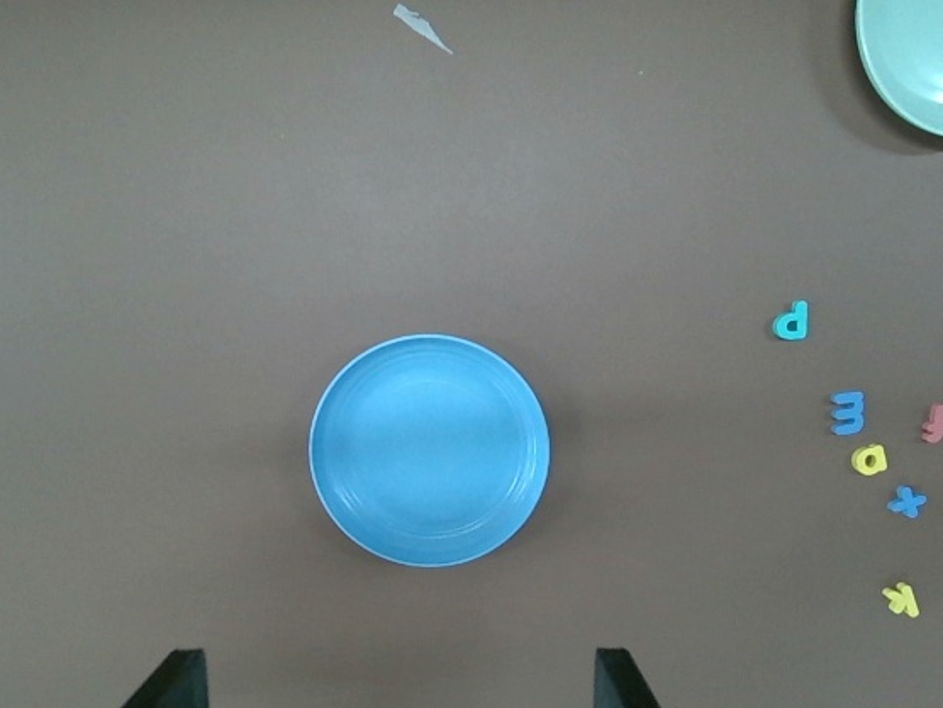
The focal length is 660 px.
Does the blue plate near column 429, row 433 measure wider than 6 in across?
Yes.
